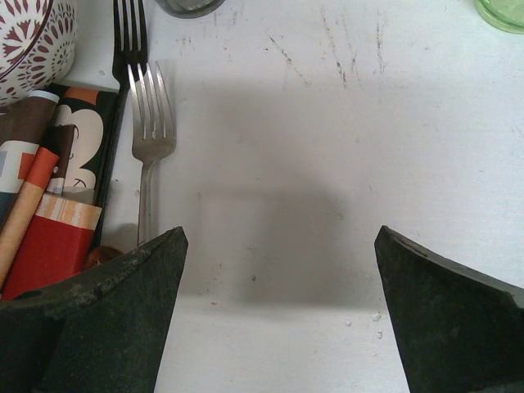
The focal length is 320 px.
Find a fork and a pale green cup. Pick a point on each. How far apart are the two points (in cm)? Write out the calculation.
Fork: at (153, 123), depth ~ 19.6 cm
Pale green cup: at (503, 14), depth ~ 18.1 cm
Gap across the image ~ 21.2 cm
Depth gap = 19.6 - 18.1 = 1.5 cm
Distance = sqrt(gap across the image**2 + depth gap**2) = sqrt(21.2**2 + 1.5**2) = 21.3 cm
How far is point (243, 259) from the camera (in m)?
0.174
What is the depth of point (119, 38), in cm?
20.7
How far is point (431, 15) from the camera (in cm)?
19.5
